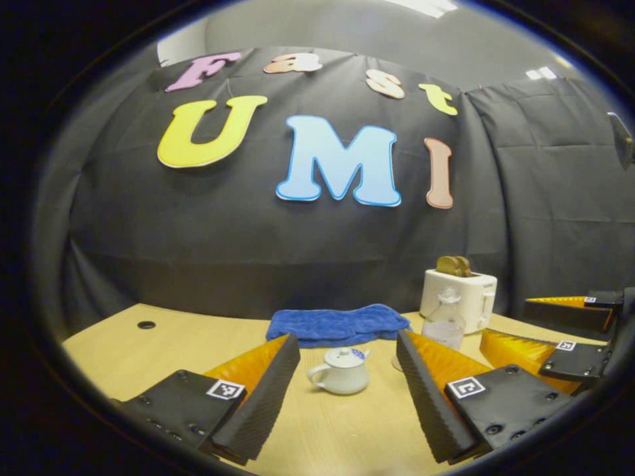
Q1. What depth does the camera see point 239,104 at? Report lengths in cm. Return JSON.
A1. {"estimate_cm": 55.2}

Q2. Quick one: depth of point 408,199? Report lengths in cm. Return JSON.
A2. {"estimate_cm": 62.9}

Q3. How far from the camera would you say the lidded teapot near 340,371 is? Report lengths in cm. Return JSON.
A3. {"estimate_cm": 24.8}

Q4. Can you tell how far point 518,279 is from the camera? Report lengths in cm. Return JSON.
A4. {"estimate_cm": 52.5}

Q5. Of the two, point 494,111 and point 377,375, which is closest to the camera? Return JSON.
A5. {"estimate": "point 377,375"}

